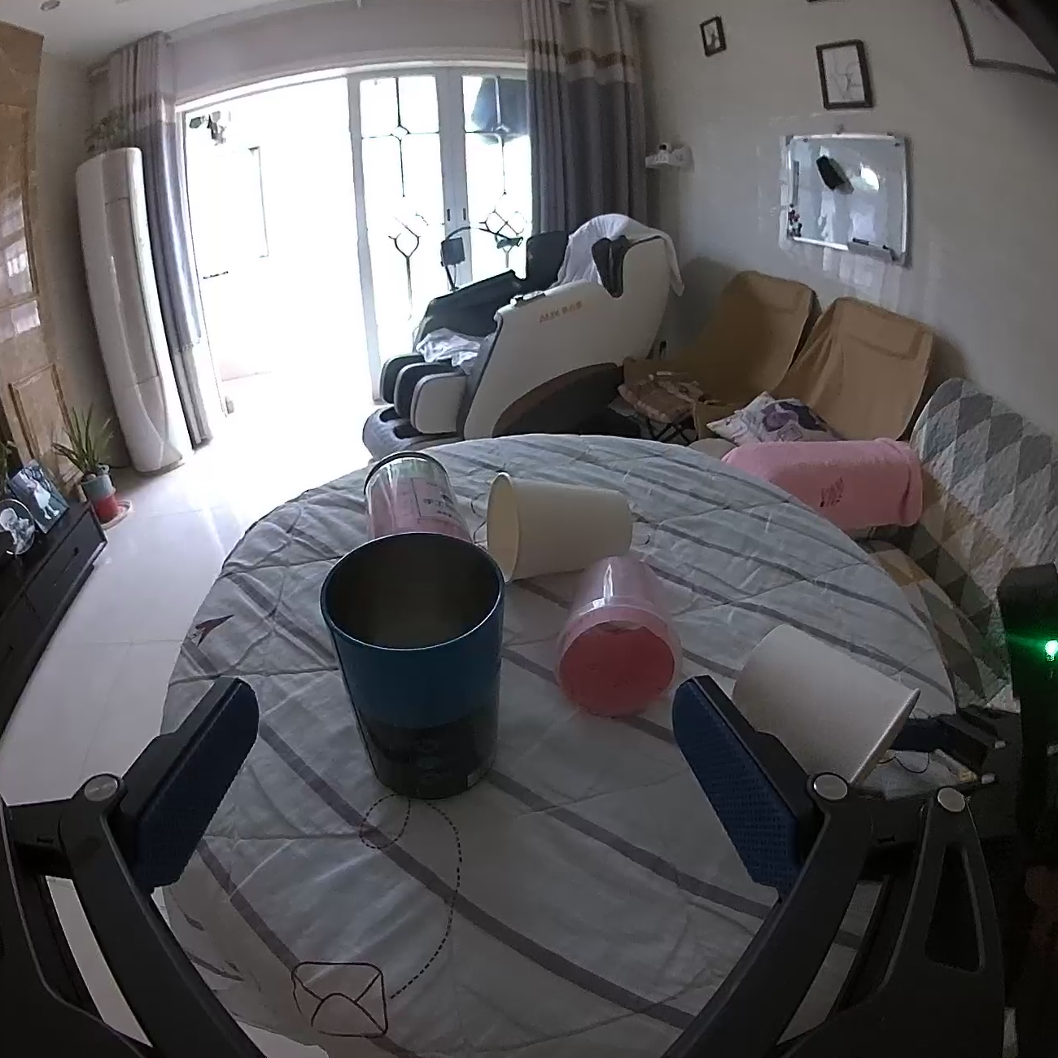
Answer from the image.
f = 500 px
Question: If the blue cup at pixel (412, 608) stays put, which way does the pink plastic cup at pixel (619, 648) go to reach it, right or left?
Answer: left

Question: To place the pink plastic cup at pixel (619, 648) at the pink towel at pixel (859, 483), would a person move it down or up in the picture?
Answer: up

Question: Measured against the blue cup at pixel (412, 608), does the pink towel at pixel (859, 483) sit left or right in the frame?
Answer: right

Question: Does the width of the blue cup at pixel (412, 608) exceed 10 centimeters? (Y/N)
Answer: N

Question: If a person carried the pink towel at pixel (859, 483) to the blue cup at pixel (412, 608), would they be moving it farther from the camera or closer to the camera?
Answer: closer

